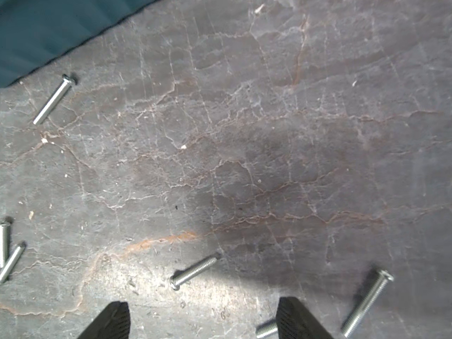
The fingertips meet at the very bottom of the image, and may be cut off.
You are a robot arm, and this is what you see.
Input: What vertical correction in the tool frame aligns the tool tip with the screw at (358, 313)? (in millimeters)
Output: 37 mm down
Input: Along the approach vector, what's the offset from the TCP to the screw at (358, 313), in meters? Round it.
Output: 0.03 m
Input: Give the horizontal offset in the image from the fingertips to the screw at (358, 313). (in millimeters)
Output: 91 mm to the right
